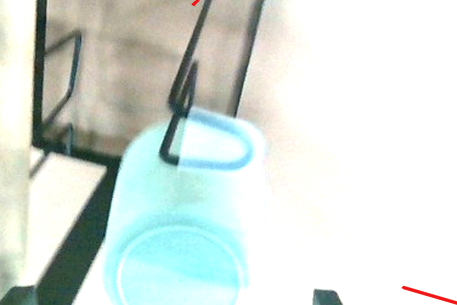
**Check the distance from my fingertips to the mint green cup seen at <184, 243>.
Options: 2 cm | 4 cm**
2 cm

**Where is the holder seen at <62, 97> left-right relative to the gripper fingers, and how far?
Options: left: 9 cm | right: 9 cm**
left: 9 cm

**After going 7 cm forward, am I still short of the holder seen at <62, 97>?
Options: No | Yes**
Yes

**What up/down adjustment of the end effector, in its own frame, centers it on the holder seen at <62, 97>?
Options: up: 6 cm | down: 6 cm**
up: 6 cm

